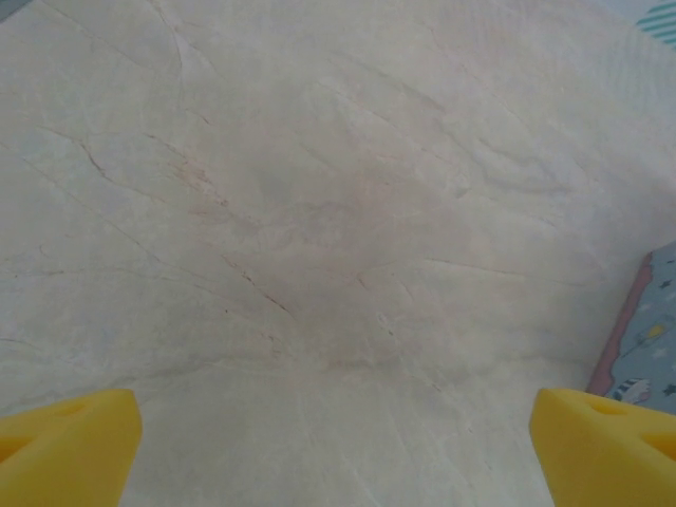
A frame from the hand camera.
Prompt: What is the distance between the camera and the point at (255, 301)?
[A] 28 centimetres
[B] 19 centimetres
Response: [B] 19 centimetres

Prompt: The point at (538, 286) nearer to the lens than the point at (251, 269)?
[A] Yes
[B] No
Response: [B] No

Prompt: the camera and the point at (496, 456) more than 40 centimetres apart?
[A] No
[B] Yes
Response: [A] No

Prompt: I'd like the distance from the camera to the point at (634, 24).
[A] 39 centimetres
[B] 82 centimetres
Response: [A] 39 centimetres

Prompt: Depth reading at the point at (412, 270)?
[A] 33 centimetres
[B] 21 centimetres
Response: [B] 21 centimetres

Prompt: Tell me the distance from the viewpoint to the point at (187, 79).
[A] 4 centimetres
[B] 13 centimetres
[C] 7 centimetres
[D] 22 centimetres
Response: [D] 22 centimetres

